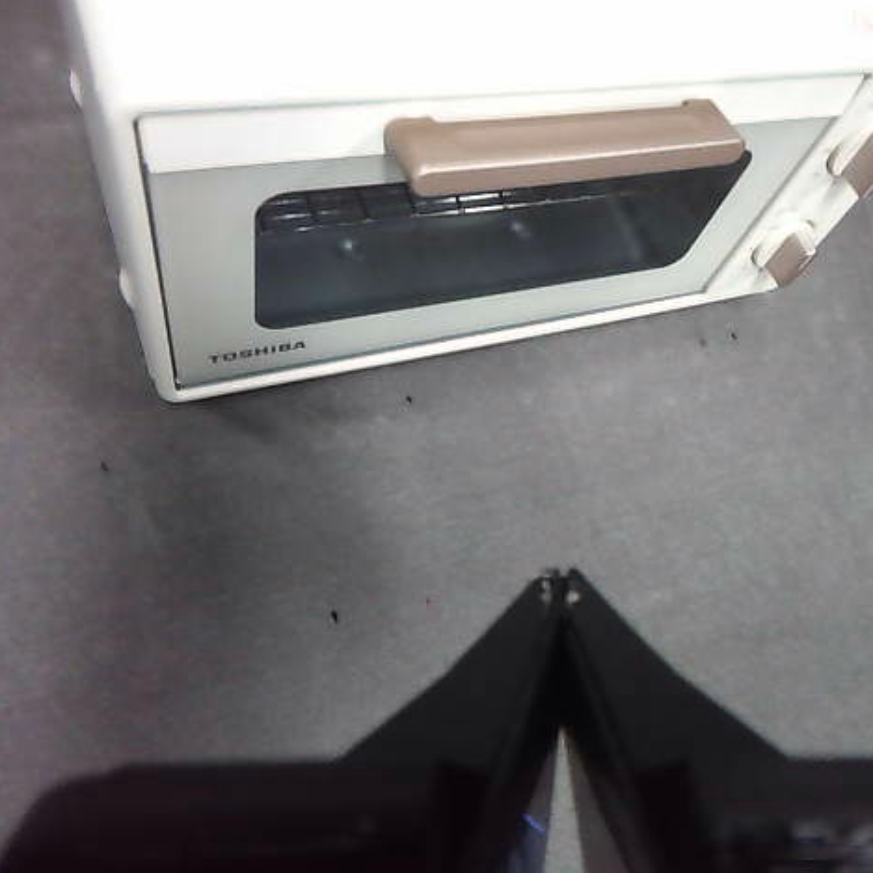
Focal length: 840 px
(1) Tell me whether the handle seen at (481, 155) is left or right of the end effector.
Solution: left
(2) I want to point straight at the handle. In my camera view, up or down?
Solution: up
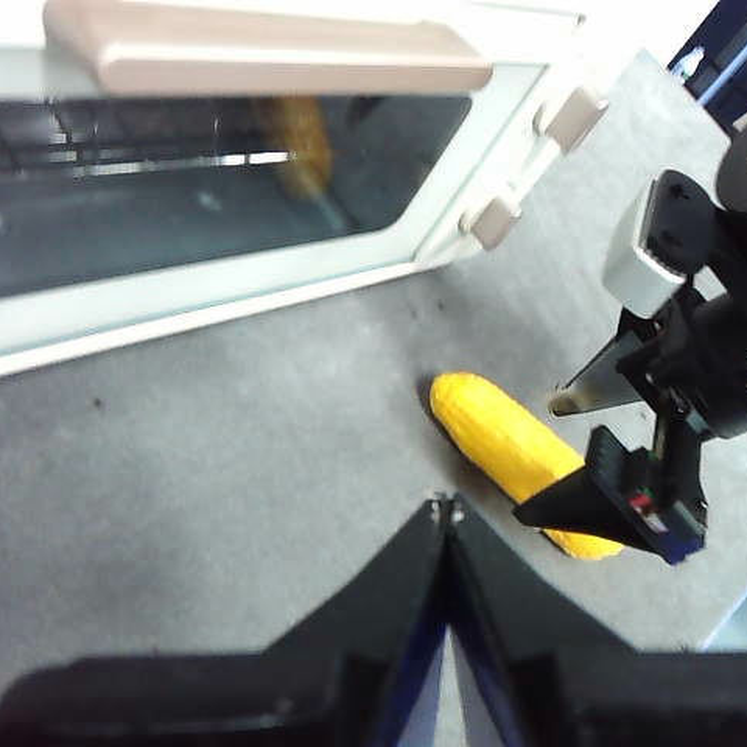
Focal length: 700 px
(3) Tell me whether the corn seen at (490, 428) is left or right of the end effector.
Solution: right
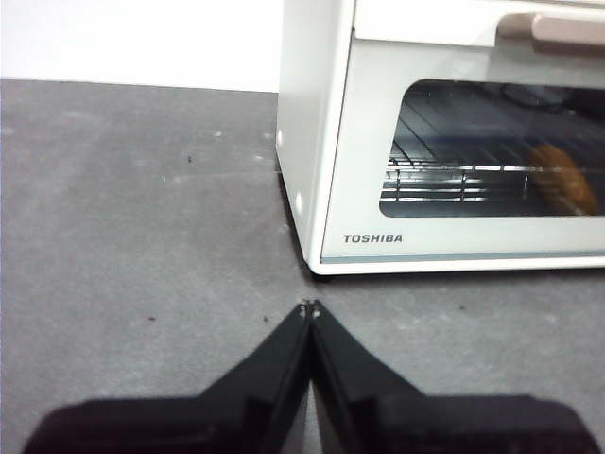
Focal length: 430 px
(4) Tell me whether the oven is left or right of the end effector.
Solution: right
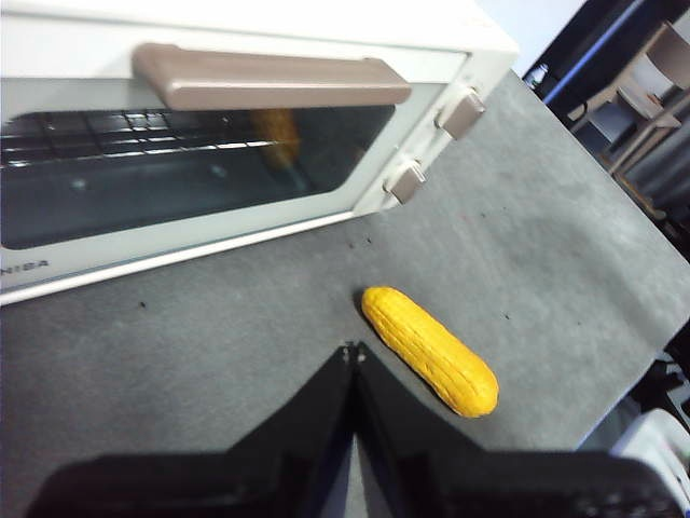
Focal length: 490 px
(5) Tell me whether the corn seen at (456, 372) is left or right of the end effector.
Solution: right
